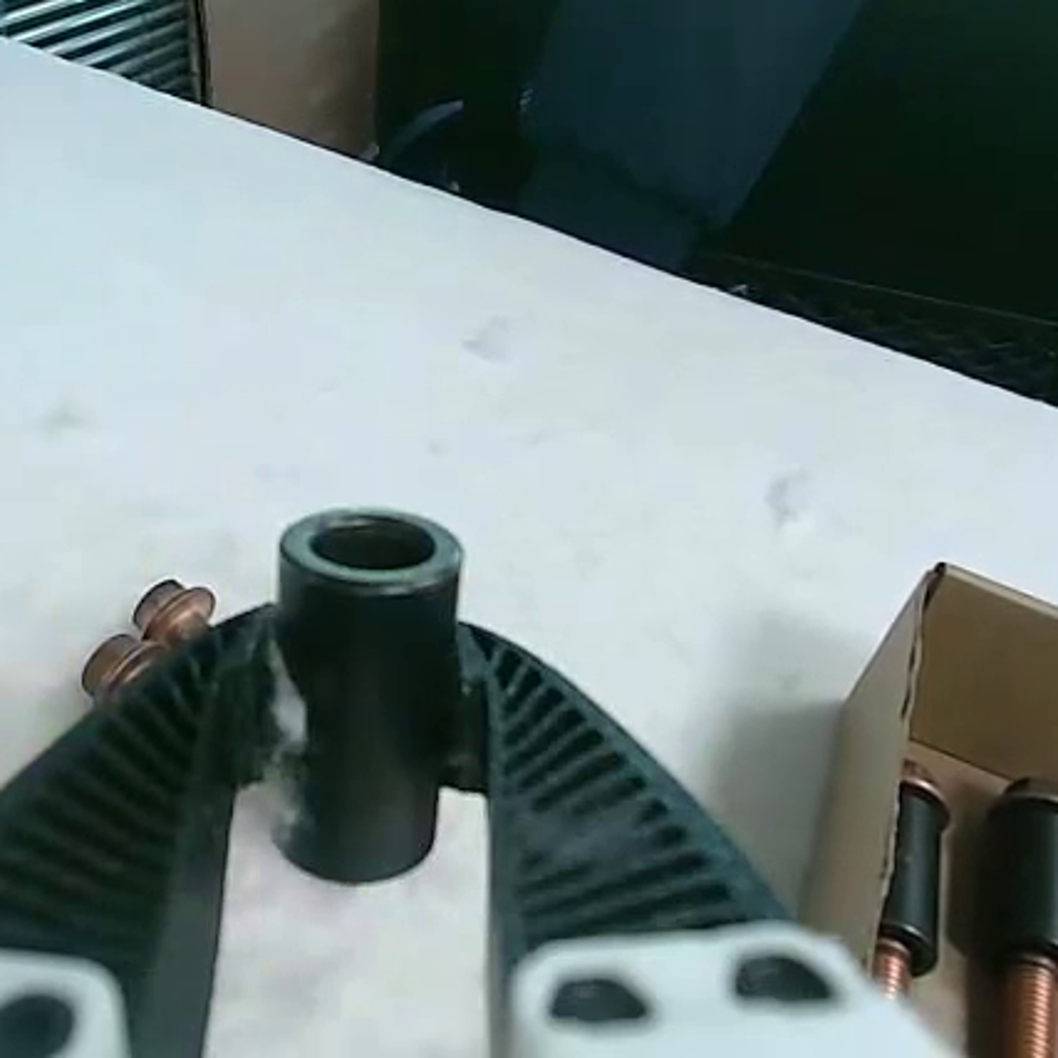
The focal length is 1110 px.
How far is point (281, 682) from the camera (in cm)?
12.7
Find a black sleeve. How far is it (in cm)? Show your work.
Position in the image: (370, 613)
Edges: (353, 884), (376, 508)
Size in pixels = √((376 - 353)² + (884 - 508)²) = 377 px
True size ≈ 4.5 cm
Depth = focal length · true size / size in pixels = 1110 · 4.5 / 377 = 13.2 cm
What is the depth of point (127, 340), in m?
0.362
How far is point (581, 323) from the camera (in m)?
0.418
